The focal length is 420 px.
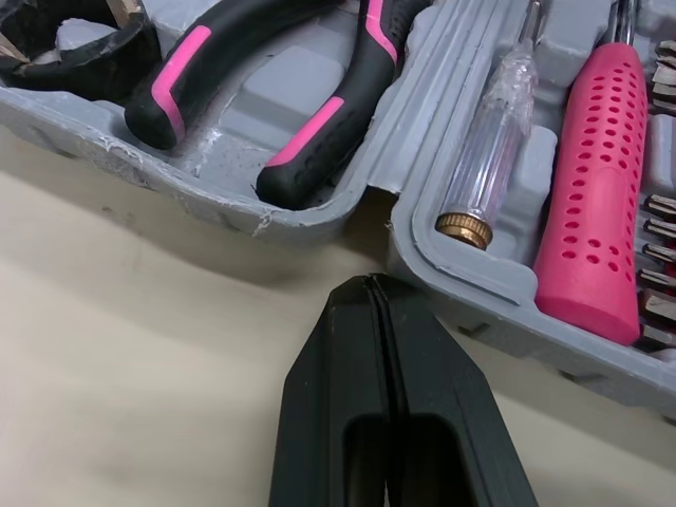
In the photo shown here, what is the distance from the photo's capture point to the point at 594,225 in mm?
93

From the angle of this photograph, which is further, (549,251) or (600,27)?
(600,27)

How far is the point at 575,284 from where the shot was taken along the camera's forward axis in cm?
8.5

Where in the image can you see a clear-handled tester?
(491, 147)

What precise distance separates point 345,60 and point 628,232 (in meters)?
0.09

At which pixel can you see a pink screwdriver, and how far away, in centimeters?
[597,180], 10.0 centimeters

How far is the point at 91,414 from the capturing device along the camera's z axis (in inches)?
3.28

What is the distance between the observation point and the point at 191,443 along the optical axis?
8.2 centimetres

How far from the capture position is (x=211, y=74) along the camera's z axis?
4.23 inches

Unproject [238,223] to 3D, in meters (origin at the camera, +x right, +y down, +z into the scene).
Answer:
(-0.022, -0.007, 0.093)

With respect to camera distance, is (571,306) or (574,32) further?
(574,32)

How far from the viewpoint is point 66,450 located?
0.08 metres

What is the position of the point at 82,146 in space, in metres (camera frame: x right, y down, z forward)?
(-0.058, -0.025, 0.095)

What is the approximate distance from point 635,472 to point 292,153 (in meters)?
0.10

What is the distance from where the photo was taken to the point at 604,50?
0.417 ft

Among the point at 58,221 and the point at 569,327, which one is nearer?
the point at 569,327

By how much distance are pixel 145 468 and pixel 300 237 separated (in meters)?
0.05

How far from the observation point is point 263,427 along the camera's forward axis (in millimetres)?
85

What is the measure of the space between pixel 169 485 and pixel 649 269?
4.57 inches
